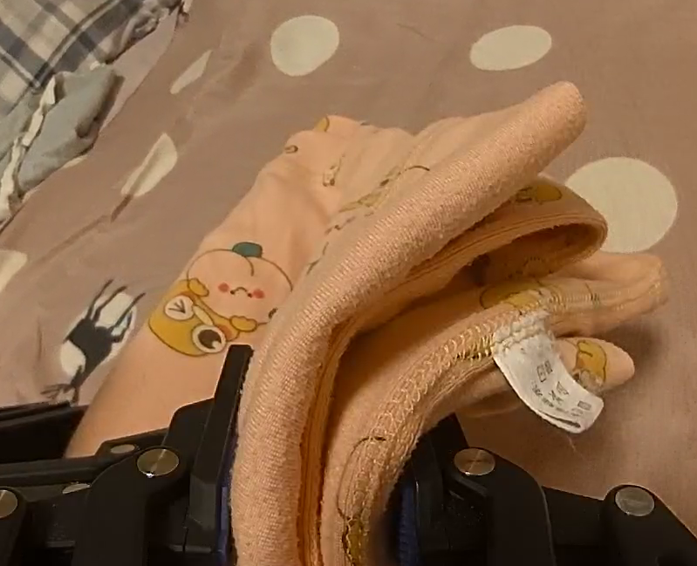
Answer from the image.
Let me know the depth of the surface at (10, 180). Measure in mm.
about 547 mm
Less than 250 mm between the lens and the surface at (248, 301)? Reply YES or NO.
YES
What's the camera's distance to the surface at (435, 85)? Measure in mm.
about 378 mm
Do you think the surface at (472, 231) or the surface at (269, 279) is closer to the camera?
the surface at (472, 231)
Estimate the distance that separates the surface at (520, 88) and the surface at (248, 301). Measure in mm.
about 261 mm
What is the depth value of the surface at (520, 88)? Measure in mm.
about 340 mm
